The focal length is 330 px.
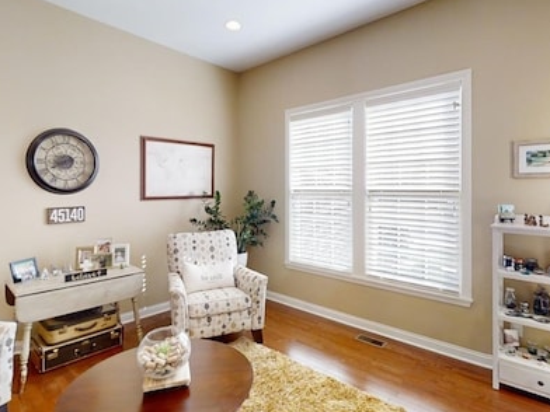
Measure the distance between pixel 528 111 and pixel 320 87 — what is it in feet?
6.18

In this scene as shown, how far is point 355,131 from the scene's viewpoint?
10.6 ft

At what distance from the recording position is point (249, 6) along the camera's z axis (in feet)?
9.47

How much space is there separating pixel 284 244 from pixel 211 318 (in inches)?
58.5

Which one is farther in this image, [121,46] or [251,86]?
[251,86]

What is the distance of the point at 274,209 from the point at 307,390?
7.35ft

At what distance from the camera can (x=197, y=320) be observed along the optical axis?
8.65ft

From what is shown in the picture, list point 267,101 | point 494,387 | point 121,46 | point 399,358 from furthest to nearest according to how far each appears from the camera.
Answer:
point 267,101
point 121,46
point 399,358
point 494,387

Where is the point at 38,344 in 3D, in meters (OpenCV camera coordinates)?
(-1.85, 1.09, 2.54)

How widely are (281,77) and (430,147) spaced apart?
1.98 m

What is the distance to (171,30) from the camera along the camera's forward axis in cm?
332

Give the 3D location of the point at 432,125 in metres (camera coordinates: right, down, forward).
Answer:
(1.31, -0.66, 2.73)

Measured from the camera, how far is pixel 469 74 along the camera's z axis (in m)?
2.54

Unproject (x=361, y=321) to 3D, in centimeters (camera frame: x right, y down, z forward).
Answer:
(85, 115, 318)

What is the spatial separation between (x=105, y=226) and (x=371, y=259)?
8.63 ft

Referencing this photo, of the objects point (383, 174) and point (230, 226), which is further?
point (230, 226)

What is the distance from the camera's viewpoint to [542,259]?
2203 millimetres

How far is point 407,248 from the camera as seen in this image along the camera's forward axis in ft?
9.46

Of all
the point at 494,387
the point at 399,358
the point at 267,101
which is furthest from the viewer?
the point at 267,101

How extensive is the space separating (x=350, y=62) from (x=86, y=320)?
11.0 feet

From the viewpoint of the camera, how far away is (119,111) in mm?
3335

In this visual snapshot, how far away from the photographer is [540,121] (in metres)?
2.24

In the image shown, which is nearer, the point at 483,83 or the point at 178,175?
the point at 483,83
